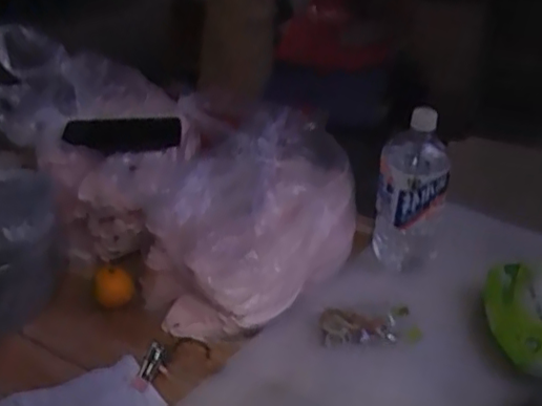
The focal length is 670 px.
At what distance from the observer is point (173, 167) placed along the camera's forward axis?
0.84 m

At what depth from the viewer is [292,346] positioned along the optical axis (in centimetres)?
74.5

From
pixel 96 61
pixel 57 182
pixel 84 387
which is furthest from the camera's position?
pixel 96 61

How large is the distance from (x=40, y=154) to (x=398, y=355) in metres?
0.51

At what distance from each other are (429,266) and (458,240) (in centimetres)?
5.9

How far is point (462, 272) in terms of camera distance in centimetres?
83.3

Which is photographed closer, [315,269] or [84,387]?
[84,387]

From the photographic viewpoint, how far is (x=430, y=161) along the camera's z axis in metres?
0.81

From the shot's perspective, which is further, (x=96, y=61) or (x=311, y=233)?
(x=96, y=61)

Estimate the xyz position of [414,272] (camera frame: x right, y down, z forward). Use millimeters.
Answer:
(183, 88, 860)

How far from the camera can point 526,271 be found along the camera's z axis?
792mm

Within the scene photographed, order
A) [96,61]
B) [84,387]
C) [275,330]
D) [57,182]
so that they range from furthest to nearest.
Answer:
[96,61] > [57,182] > [275,330] > [84,387]

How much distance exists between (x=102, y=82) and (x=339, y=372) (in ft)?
1.84

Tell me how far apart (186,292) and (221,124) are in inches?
9.21

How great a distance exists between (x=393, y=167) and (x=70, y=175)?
401 mm

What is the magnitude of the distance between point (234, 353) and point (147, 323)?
0.11 m

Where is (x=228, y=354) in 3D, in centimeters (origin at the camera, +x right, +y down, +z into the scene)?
(-4.7, 16.5, 73.2)

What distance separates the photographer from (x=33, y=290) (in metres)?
0.70

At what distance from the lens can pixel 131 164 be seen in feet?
2.78

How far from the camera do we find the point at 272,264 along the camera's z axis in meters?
0.71

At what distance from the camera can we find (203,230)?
28.27 inches

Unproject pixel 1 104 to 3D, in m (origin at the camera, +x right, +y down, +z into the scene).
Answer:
(-0.360, -0.132, 0.889)

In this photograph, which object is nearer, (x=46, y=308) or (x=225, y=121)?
(x=46, y=308)
